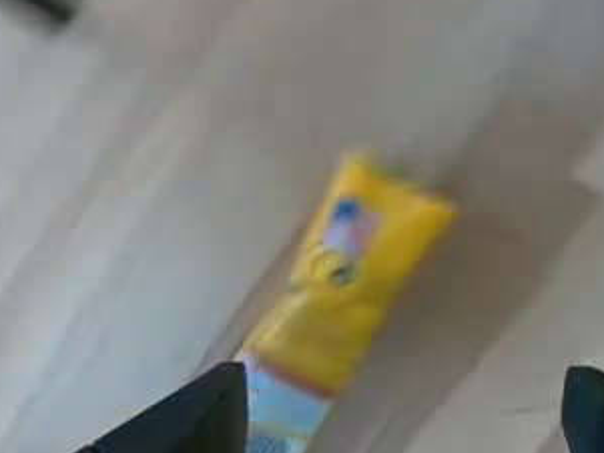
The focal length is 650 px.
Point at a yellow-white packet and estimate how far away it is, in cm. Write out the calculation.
Pixel: (338, 305)
Endpoints: (281, 293), (370, 348)
Span in the image = sqrt((370 - 281)^2 + (348 - 293)^2) = 105 px
True span ≈ 2.9 cm
Depth = focal length * true span / span in the image = 650 * 2.9 / 105 = 18.0 cm
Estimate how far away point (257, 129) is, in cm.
19.1
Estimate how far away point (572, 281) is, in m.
0.193
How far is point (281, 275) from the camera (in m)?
0.196
